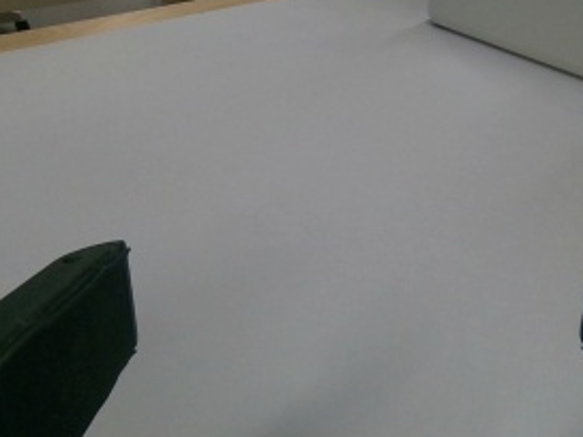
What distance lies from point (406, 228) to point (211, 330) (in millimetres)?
104

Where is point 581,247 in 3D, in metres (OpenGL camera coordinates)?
(0.138, -0.014, -0.214)

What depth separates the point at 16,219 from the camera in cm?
21.3

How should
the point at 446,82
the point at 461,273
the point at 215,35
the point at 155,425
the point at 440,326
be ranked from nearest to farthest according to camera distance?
the point at 155,425
the point at 440,326
the point at 461,273
the point at 446,82
the point at 215,35

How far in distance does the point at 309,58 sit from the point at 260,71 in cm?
4.7

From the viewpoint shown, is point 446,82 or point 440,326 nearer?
point 440,326

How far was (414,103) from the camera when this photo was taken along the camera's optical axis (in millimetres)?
319

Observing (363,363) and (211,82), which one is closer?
(363,363)

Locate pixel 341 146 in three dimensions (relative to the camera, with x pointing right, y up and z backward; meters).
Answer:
(0.029, 0.042, -0.272)

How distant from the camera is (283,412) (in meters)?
0.15

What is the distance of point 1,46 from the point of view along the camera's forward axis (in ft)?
1.32

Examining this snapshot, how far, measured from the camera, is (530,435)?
144 millimetres

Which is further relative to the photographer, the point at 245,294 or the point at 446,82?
the point at 446,82

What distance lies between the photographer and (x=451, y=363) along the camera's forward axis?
16.4 centimetres

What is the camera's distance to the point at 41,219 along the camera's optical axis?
0.700 ft

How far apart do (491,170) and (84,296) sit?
0.788ft

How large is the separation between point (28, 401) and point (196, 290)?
0.405 ft

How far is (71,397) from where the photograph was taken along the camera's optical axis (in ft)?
0.23

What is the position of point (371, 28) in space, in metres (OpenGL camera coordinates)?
(0.074, 0.174, -0.427)

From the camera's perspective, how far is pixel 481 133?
0.29 m

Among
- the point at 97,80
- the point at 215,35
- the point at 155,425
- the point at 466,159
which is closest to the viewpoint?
the point at 155,425

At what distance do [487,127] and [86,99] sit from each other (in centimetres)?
25.7

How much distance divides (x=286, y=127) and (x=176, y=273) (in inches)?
5.08
